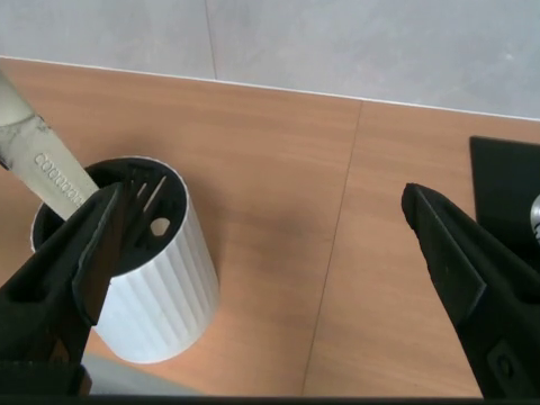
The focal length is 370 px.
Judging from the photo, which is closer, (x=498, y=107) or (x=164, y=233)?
(x=164, y=233)

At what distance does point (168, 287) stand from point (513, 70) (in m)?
0.650

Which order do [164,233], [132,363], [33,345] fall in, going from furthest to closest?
[132,363] > [164,233] > [33,345]

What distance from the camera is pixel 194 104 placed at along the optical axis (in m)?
0.789

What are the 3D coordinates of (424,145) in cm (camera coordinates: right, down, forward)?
(27.7, -10.3, 68.1)

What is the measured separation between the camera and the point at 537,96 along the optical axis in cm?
65.7

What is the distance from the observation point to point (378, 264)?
0.532m

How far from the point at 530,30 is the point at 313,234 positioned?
17.83 inches

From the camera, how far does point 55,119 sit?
2.510 feet

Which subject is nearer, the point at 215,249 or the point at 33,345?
the point at 33,345

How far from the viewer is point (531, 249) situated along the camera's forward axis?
1.790ft

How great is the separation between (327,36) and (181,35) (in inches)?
11.74

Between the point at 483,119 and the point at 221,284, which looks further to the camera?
the point at 483,119

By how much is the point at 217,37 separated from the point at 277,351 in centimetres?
59.2

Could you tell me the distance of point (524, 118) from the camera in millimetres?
692

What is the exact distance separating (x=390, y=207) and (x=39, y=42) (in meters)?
0.896

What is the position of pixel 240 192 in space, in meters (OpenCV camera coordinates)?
(-0.053, -0.016, 0.628)

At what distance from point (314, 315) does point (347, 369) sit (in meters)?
0.075

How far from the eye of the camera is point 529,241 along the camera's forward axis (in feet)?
1.826

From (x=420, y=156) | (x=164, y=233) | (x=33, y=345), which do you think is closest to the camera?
(x=33, y=345)

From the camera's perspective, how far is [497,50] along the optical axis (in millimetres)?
614

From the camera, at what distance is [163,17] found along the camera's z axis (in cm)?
71.7

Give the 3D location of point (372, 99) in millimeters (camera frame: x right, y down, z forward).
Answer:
(202, -204, 741)
